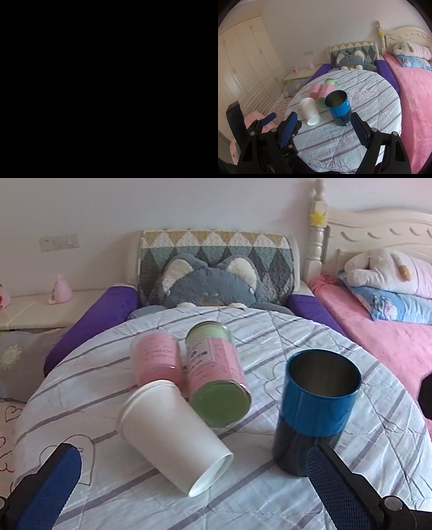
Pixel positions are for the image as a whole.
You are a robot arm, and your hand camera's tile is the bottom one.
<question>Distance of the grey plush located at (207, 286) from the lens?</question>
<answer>~98.4 cm.</answer>
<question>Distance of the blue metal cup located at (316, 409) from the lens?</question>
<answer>~19.1 cm.</answer>
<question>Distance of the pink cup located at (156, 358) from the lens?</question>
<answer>~30.9 cm.</answer>
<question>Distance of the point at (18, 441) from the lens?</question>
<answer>~24.4 cm.</answer>
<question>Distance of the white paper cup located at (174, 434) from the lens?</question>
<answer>~21.1 cm.</answer>
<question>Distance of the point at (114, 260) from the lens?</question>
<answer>~125.9 cm.</answer>
